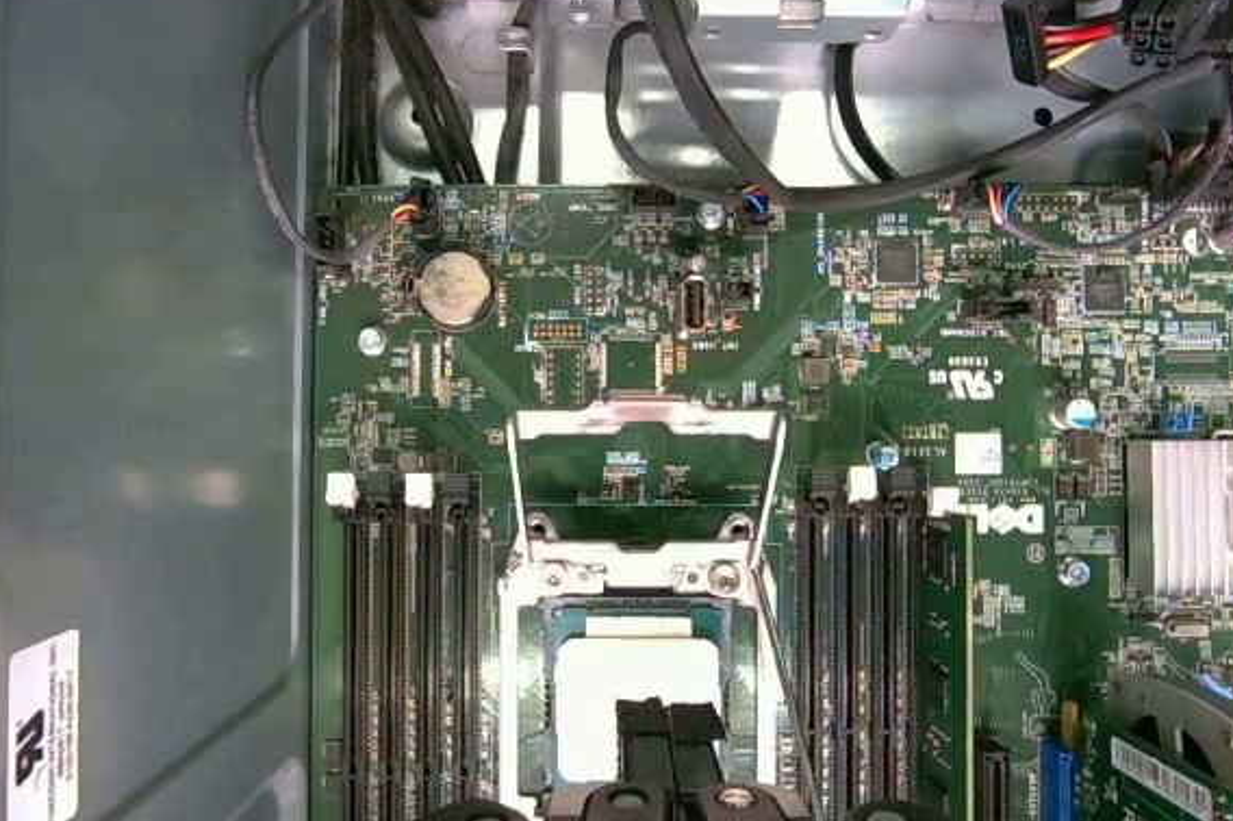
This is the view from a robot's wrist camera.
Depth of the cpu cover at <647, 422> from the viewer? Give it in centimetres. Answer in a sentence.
The cpu cover at <647, 422> is at a depth of 23.6 centimetres.
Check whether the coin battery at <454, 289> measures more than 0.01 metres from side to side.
Yes
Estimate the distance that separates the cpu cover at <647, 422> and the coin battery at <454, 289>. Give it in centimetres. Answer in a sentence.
The estimated distance from the coin battery at <454, 289> to the cpu cover at <647, 422> is 6.4 centimetres.
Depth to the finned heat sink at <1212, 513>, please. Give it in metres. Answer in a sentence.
Along the camera's viewing axis, the finned heat sink at <1212, 513> is 0.227 metres out.
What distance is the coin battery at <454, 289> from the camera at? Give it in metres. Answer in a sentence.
The range from the camera to the coin battery at <454, 289> is 0.235 metres.
